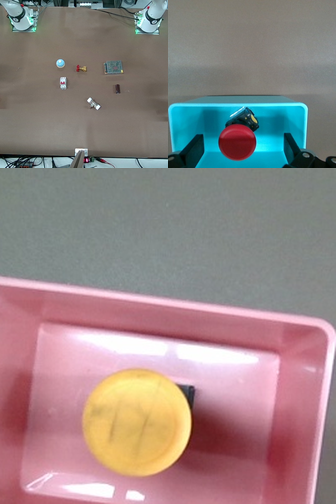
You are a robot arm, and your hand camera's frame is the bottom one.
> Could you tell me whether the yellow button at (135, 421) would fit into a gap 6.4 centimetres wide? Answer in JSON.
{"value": true}
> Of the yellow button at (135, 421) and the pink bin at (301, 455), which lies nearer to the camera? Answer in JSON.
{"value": "yellow button"}
